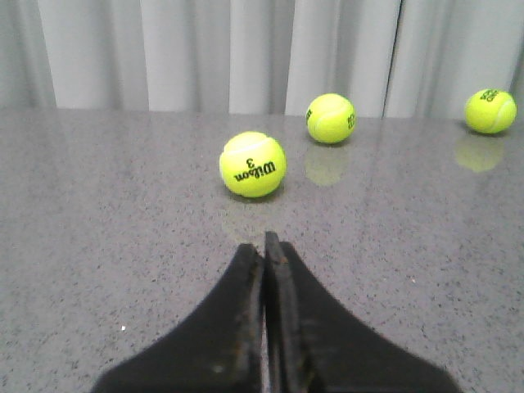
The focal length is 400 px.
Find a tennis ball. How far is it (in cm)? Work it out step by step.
Pixel: (251, 161)
Edges: (219, 164), (286, 164)
Apparent size = 286 − 219 = 67 px
Actual size ≈ 6.9 cm
Depth = focal length × actual size ÷ apparent size = 400 × 6.9 ÷ 67 = 41.2 cm
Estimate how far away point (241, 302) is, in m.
0.085
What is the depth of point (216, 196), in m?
0.440
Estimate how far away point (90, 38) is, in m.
0.653
